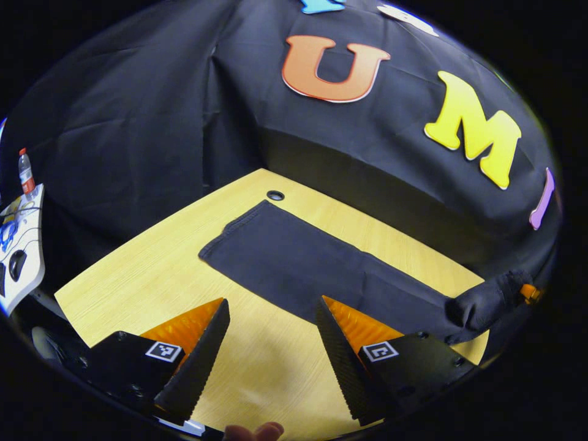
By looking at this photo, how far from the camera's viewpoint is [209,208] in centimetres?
45.3

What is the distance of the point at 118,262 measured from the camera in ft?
0.817

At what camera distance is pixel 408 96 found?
0.323 metres

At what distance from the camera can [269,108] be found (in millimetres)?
502

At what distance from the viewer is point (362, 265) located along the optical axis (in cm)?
42.0

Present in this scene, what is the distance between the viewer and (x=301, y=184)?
2.153 ft

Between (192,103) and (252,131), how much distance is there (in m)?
0.262

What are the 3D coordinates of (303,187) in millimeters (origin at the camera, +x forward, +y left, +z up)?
(655, -33, 126)

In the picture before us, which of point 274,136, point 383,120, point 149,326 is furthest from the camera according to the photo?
point 274,136

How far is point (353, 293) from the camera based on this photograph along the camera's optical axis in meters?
0.347

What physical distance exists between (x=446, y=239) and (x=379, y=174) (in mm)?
346

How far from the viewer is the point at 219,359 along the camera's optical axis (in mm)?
189

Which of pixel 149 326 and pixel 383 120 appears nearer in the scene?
pixel 149 326

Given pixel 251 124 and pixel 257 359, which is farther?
pixel 251 124

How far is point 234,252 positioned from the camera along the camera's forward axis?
14.08 inches

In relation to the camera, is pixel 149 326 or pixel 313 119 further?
pixel 313 119

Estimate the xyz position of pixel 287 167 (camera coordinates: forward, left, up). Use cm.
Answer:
(62.4, 1.9, 19.8)

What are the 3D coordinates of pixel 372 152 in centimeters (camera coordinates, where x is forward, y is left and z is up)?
(46.0, -21.0, 20.1)

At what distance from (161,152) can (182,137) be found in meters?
0.101

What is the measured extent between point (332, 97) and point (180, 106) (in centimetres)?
50.1

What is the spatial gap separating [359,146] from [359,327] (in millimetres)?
491

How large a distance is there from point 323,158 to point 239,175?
1.200ft

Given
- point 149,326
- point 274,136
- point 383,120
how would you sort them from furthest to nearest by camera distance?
point 274,136 → point 383,120 → point 149,326
